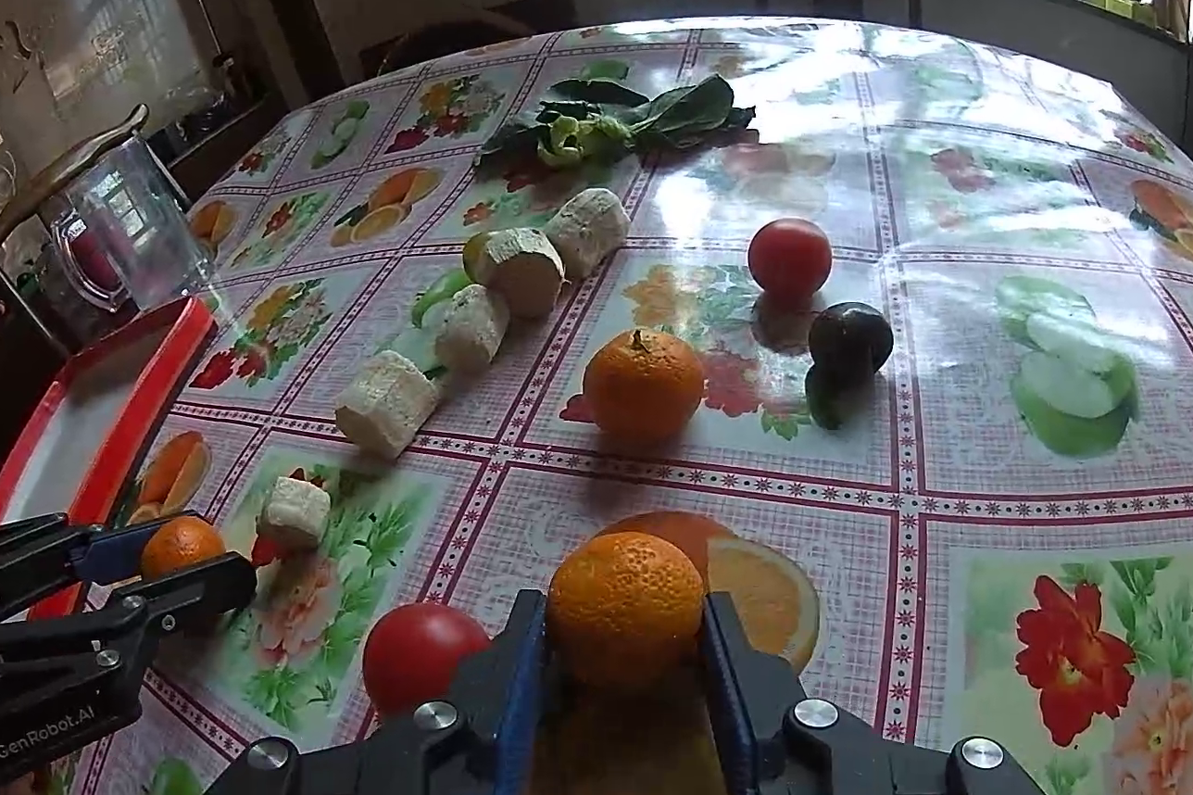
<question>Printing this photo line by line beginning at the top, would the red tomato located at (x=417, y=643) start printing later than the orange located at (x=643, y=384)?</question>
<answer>Yes.</answer>
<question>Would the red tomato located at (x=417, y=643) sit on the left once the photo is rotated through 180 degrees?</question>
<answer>No.</answer>
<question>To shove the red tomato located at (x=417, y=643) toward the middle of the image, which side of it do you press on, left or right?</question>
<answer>Left.</answer>
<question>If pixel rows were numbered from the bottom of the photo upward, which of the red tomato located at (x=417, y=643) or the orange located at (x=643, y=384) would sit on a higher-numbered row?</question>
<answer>The orange.</answer>
